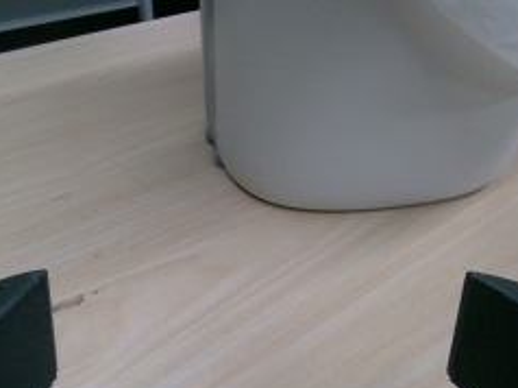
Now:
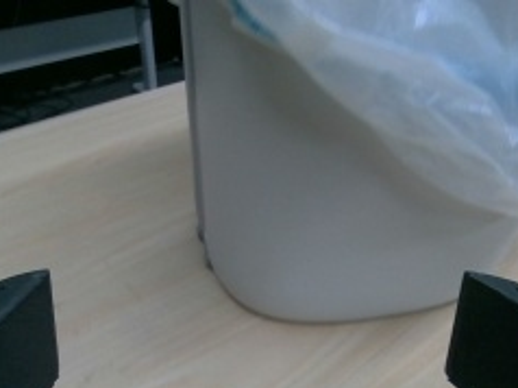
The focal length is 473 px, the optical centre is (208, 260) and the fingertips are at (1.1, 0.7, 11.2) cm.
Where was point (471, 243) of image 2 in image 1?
[488, 122]
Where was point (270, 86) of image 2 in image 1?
out of view
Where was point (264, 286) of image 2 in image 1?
[275, 176]
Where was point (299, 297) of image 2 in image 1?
[310, 186]
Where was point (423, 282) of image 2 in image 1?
[437, 170]
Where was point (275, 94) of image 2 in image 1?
out of view
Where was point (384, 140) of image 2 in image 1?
out of view
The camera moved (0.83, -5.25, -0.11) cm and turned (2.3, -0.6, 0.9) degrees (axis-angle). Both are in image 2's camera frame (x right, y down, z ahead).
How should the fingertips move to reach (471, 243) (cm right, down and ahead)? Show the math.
Match in image 1: (488, 122)
Lens distortion: small
With the camera's turn undone = (488, 122) rotated by (-2.3, 0.6, -0.9) degrees = (490, 137)
Shift in y = 137 - 243 = -106 px
Pixels from centre = 137 - 260 = -123 px
Depth = (focal length * move down - pixels from centre * move ahead) / shift = (473 * (-5.25) - (-123) * (-0.11)) / (-106) = (-2483.25 - 13.53) / (-106) = -2496.78 / (-106) = 23.6 cm
Right of the camera = (x - centre x) * depth / focal length = (471 - 208) * 23.6 / 473 = 13.1 cm
Down from the camera = (y - centre y) * depth / focal length = (243 - 260) * 23.6 / 473 = -0.8 cm
Offset = (right, down, depth) - fingertips = (13.1, -0.8, 23.6) - (1.1, 0.7, 11.2) = (12.0, -1.5, 12.4) cm
Between the fingers? no
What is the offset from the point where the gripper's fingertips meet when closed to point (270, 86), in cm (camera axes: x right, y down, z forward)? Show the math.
Match in image 1: out of view, so can't triangulate
Estimated depth ~ 17.6 cm
Right of the camera = (x - centre x) * depth / focal length = (270 - 208) * 17.6 / 473 = 2.3 cm
Down from the camera = (y - centre y) * depth / focal length = (86 - 260) * 17.6 / 473 = -6.5 cm
Offset = (right, down, depth) - fingertips = (2.3, -6.5, 17.6) - (1.1, 0.7, 11.2) = (1.2, -7.2, 6.4) cm
Between the fingers? no
